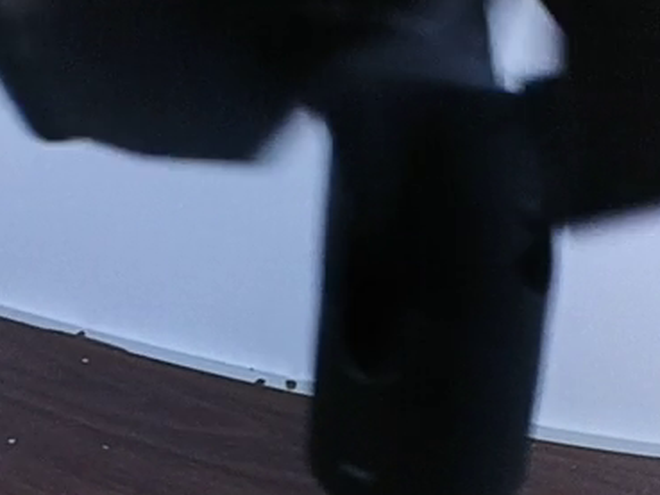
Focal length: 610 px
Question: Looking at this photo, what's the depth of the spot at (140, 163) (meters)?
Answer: 0.467

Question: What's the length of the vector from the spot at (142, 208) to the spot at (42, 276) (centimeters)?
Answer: 14.6

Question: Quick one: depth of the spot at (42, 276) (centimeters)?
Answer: 53.7

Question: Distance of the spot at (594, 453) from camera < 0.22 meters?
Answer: No

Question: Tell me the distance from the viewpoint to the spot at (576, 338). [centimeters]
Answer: 42.4

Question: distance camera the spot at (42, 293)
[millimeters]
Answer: 545

